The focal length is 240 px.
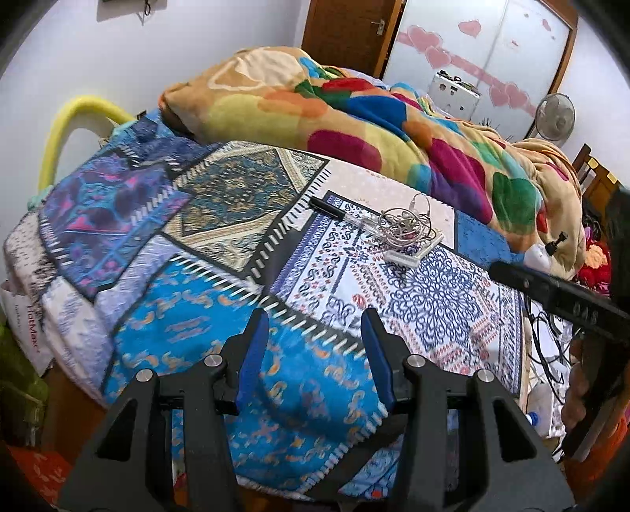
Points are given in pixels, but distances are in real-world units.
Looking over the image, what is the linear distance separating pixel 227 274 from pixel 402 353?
7.31 inches

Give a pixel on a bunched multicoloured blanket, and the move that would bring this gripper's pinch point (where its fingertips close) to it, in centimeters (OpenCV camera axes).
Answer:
(354, 118), offset (7.8, -29.9, 28.5)

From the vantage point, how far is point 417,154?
0.407m

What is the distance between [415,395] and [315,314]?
0.516 feet

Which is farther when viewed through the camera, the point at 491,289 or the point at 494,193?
the point at 494,193

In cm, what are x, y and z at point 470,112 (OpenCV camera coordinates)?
(110.7, -100.7, 123.8)

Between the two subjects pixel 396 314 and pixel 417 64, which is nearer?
pixel 396 314

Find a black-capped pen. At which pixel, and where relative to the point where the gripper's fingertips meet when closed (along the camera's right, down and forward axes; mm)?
(335, 213), offset (24, -84, 159)

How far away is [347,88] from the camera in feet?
1.691

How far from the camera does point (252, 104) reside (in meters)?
0.399

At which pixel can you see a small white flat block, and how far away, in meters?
(401, 258), 0.259 meters

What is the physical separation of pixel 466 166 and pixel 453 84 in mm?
1417

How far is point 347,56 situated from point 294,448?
2.901m

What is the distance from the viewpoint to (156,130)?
0.411 meters

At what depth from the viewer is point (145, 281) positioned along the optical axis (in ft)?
0.656

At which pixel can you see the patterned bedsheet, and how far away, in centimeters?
(189,284), 21.0 centimeters

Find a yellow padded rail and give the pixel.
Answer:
[54,138]

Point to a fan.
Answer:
(555, 118)

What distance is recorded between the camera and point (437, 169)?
404 millimetres

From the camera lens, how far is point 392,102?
0.438m

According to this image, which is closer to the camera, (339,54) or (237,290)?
(237,290)

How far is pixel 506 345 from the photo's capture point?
21.8cm

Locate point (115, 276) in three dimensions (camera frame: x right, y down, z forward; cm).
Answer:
(-21.3, 2.4, 19.3)
